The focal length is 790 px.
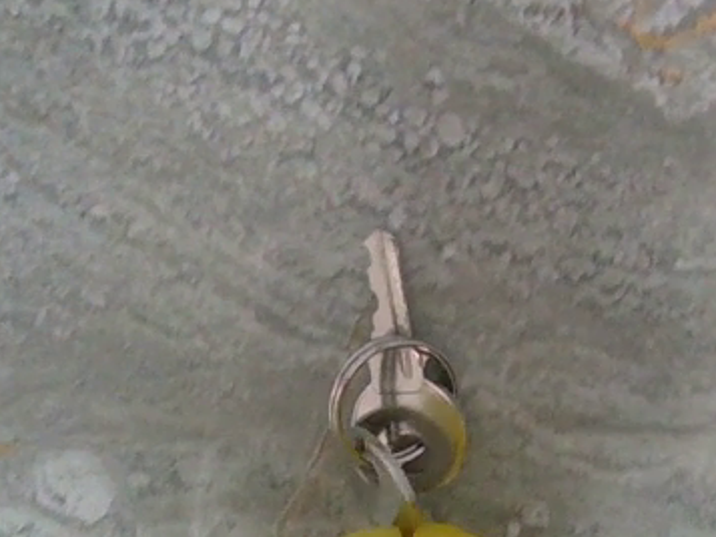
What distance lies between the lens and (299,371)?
94 millimetres

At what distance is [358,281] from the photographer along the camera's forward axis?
3.59 inches

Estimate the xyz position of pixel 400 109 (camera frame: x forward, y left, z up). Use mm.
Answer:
(86, -5, 17)

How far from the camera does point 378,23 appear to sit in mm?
85

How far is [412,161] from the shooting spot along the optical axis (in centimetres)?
8.7

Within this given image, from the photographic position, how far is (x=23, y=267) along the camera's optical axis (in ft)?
0.315

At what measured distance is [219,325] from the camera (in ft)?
0.310

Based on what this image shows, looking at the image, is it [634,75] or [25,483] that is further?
[25,483]

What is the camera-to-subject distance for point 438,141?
0.086 meters

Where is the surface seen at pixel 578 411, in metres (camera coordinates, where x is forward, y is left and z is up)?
(0.091, -0.026, -0.017)

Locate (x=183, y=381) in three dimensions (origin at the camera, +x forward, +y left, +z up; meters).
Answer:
(0.097, 0.021, -0.014)

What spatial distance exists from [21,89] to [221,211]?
2.7 cm

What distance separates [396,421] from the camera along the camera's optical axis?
9.0 cm

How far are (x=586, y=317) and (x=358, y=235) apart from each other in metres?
0.028

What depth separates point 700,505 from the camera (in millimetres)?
92

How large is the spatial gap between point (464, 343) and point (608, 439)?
0.021 meters

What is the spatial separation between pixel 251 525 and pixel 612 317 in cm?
5.2

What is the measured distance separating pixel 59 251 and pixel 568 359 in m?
0.061
